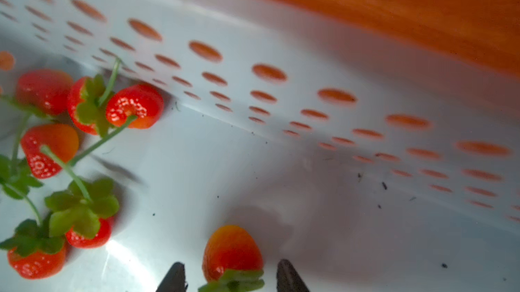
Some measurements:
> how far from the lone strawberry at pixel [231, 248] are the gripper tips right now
about 11mm
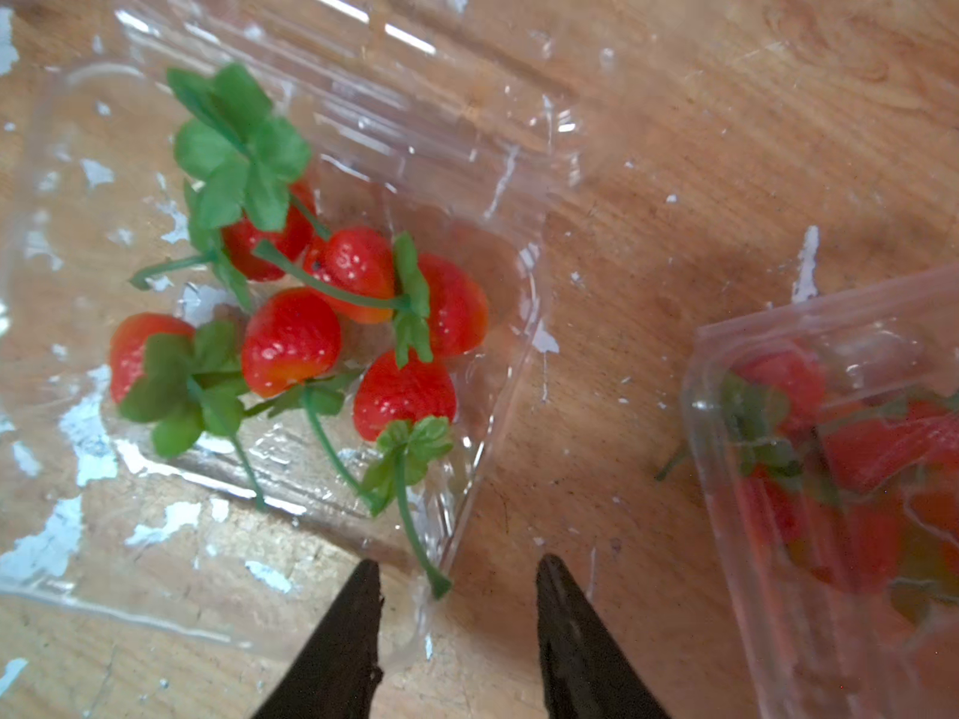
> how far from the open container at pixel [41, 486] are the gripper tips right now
about 122mm
